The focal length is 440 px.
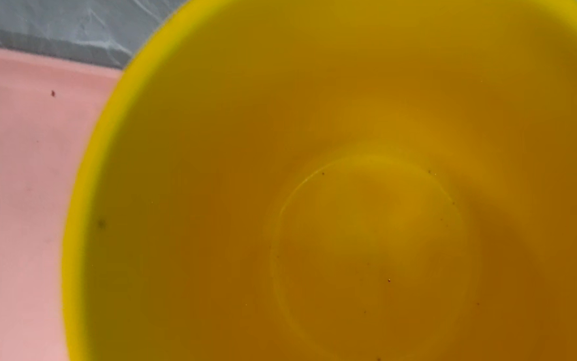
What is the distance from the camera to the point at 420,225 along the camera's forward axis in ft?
0.45

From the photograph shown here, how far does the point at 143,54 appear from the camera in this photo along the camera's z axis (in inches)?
2.41

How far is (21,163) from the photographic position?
178 mm

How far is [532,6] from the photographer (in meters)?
0.06

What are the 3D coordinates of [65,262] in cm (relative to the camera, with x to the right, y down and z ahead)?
(-2.8, 1.0, 5.9)

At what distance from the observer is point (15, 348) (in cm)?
16.9

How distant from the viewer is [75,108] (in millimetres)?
178

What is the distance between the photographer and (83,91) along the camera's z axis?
0.577ft

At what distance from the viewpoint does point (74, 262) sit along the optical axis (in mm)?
59

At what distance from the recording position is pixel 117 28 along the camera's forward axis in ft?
0.60
